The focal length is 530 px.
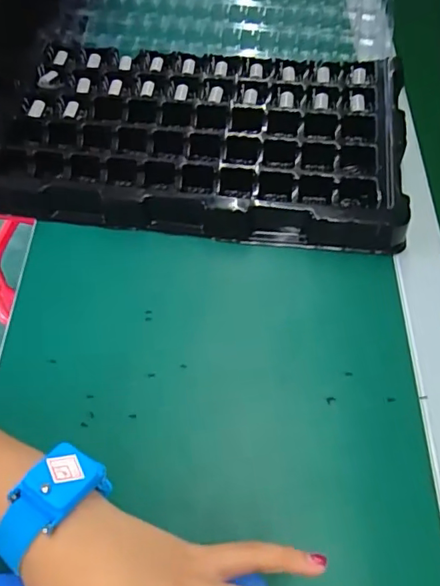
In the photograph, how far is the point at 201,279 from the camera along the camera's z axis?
16.31 inches

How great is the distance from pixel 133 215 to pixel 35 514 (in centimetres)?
25.1

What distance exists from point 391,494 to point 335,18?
47.0 centimetres

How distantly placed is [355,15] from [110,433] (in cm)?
48.5

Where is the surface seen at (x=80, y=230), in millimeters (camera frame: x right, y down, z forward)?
(-120, -54, 446)

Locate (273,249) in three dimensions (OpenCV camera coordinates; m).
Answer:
(0.043, -0.036, 0.427)

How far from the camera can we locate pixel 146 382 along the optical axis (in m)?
0.374

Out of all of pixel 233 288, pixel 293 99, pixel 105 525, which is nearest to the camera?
pixel 105 525

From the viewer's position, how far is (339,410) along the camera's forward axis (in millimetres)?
362

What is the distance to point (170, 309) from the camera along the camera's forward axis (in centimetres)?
40.1

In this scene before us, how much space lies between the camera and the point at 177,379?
375 mm

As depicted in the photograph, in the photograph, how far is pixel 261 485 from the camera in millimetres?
345

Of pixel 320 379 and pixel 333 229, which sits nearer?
pixel 320 379

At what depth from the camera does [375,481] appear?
33.8 centimetres

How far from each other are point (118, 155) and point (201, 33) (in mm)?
205

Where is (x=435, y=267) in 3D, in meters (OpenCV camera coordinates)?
(0.167, -0.020, 0.413)

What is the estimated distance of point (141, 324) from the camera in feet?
1.298

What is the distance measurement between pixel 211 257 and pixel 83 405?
15.0 cm

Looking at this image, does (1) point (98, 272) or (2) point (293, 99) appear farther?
(2) point (293, 99)

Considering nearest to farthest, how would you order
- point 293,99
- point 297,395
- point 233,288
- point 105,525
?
point 105,525 → point 297,395 → point 233,288 → point 293,99

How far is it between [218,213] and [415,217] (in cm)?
15.8

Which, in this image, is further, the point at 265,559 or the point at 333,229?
the point at 333,229

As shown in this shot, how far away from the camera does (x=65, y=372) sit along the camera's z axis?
380mm
